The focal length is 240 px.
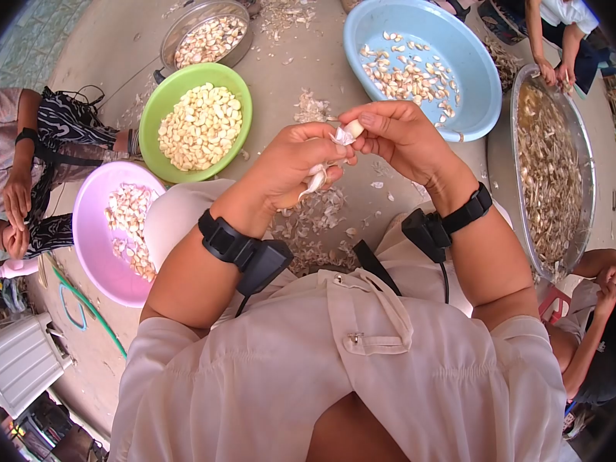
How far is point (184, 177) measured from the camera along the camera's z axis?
22.05 inches

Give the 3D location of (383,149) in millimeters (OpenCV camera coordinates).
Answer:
(88, -94, 252)

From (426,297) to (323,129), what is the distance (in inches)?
10.97

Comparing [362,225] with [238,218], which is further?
[362,225]

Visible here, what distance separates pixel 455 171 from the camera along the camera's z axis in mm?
202

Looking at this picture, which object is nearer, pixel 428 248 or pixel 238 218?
pixel 238 218

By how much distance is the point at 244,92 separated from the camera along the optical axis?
507mm

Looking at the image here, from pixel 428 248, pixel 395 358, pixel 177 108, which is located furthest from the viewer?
pixel 177 108

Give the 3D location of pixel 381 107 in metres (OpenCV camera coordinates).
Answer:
(0.075, -0.125, 0.207)

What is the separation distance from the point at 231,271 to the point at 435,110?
2.400 feet

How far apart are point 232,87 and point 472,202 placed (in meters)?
0.634

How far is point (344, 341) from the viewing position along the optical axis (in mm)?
159

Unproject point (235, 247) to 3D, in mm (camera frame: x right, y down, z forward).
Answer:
(-73, 17, 229)

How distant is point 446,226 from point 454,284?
115 millimetres

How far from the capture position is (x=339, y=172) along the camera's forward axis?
0.791ft

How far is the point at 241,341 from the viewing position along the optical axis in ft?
0.544

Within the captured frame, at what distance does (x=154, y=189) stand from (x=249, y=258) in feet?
1.511

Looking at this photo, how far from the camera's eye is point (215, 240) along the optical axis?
0.222m

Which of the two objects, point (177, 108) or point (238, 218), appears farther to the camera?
point (177, 108)

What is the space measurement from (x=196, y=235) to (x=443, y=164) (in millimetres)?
264

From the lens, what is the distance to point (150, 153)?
537mm

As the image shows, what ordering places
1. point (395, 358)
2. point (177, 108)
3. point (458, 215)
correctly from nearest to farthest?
1. point (395, 358)
2. point (458, 215)
3. point (177, 108)

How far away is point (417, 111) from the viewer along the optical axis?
7.85 inches
